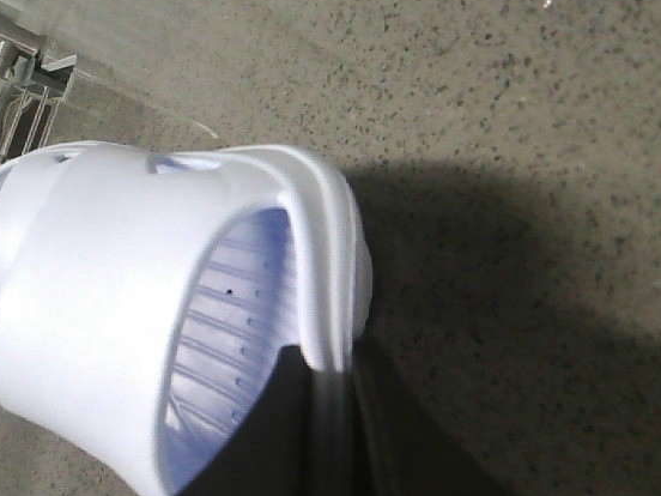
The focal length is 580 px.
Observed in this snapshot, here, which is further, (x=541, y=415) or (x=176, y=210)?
(x=541, y=415)

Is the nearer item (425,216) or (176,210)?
(176,210)

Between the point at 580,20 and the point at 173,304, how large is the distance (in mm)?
157

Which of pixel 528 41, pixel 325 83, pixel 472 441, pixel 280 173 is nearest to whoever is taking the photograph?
pixel 280 173

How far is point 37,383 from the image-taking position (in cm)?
14.0

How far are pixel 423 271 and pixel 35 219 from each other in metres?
0.12

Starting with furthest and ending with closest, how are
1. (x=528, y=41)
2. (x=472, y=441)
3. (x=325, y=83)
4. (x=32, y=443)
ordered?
(x=32, y=443)
(x=325, y=83)
(x=528, y=41)
(x=472, y=441)

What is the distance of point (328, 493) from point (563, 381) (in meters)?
0.09

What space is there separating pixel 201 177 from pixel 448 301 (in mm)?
97

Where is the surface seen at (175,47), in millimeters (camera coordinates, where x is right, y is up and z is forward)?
(-126, 163, 475)

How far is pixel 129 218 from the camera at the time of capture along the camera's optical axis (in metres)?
0.14

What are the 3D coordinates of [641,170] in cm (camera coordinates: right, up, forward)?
(8.5, 2.1, 16.1)

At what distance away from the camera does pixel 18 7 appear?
3.724 ft

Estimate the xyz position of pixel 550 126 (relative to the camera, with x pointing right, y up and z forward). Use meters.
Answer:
(0.070, 0.039, 0.186)

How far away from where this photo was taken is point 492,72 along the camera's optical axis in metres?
0.21

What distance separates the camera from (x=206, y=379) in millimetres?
154

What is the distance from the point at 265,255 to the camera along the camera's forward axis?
0.500 ft

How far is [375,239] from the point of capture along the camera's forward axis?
231 mm

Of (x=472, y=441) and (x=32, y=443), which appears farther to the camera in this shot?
(x=32, y=443)

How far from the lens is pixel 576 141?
17.8 centimetres

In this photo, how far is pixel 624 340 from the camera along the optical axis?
5.98 inches

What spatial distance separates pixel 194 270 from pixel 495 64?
0.471 feet

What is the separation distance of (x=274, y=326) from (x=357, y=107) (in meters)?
0.14
